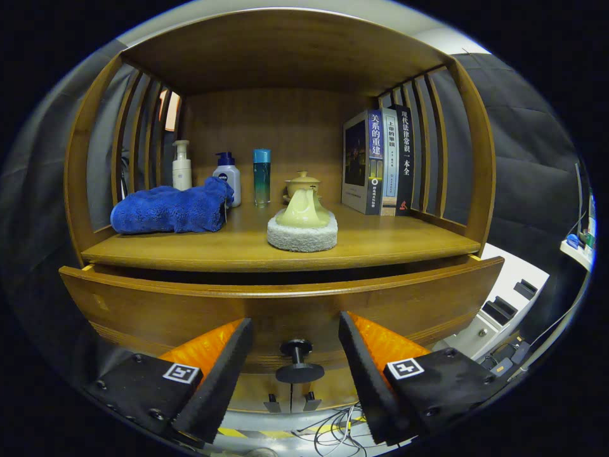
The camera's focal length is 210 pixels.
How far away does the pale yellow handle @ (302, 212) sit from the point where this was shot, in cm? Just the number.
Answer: 21
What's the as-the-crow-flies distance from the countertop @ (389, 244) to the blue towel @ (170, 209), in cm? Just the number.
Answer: 27
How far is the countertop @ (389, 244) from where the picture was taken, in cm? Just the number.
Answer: 23
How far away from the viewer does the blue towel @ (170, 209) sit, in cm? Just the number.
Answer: 22
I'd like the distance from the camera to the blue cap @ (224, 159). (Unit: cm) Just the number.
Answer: 41
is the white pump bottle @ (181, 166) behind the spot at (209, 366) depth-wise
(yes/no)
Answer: yes
